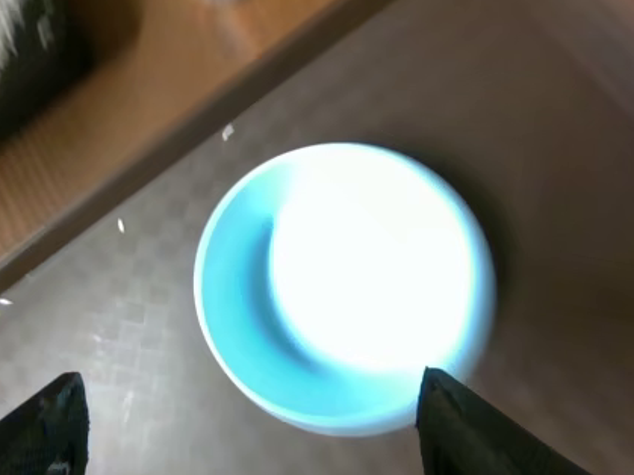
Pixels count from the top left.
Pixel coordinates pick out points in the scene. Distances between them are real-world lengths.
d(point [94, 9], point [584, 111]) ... 0.278 m.
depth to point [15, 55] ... 0.282 m.
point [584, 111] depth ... 0.254 m.
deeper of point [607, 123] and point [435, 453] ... Point [607, 123].
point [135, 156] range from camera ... 0.270 m.
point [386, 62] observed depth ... 0.265 m.
